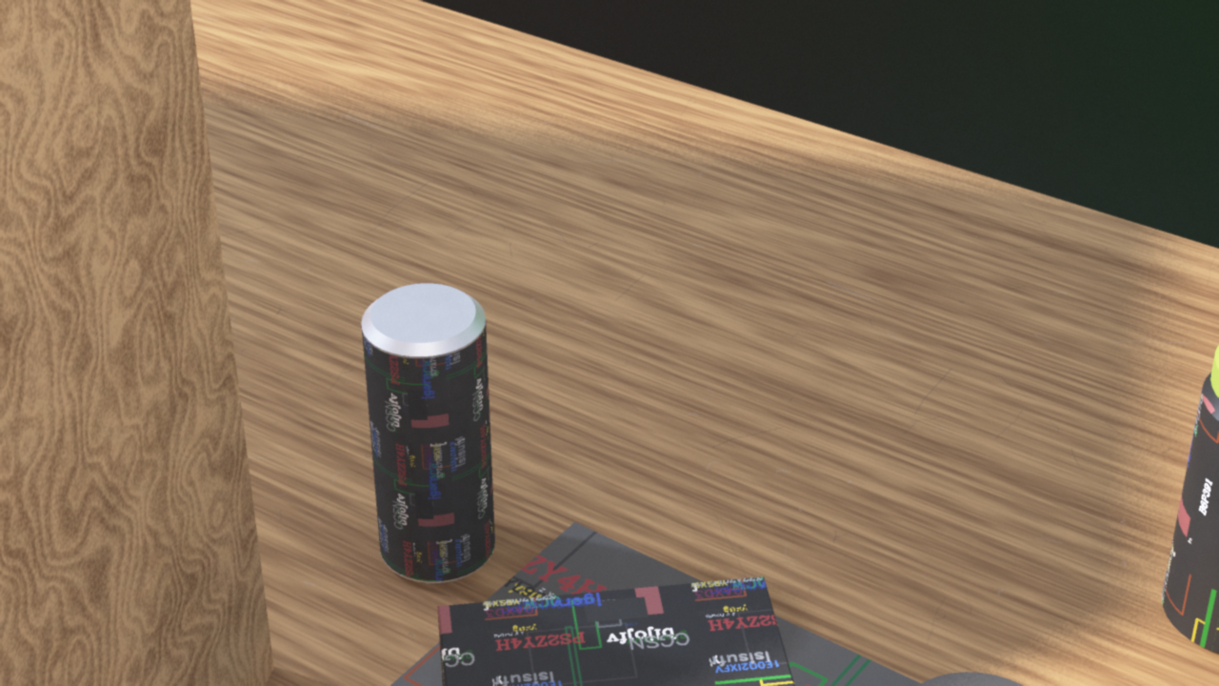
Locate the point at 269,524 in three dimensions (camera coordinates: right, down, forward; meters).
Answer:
(-0.160, 0.085, 1.019)

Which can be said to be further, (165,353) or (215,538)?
(215,538)

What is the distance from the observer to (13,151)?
64.1 centimetres

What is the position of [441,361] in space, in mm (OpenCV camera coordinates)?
(-71, 8, 909)

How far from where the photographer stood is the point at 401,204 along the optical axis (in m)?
1.251

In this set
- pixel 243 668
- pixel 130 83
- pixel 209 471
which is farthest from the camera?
pixel 243 668

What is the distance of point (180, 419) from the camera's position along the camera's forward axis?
0.796m

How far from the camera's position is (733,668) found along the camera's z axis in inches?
32.78

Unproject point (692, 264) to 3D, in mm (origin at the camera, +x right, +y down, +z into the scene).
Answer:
(46, -43, 1199)

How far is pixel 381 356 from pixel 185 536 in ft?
0.440

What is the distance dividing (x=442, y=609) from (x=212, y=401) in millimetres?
124

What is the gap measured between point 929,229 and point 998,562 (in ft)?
0.937

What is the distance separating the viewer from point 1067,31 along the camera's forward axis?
295.4 cm

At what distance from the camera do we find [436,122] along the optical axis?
1.329 metres

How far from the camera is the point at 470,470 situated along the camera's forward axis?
3.119 ft

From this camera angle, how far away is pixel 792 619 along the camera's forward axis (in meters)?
0.965

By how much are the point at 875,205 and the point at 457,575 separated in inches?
15.56

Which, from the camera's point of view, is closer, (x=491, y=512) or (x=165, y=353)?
(x=165, y=353)

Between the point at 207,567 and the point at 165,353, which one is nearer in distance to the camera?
the point at 165,353

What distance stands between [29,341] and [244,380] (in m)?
0.444

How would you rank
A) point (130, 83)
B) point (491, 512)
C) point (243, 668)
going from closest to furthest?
point (130, 83) < point (243, 668) < point (491, 512)

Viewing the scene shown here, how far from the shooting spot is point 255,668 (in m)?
0.914

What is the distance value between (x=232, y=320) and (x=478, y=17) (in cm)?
188.8
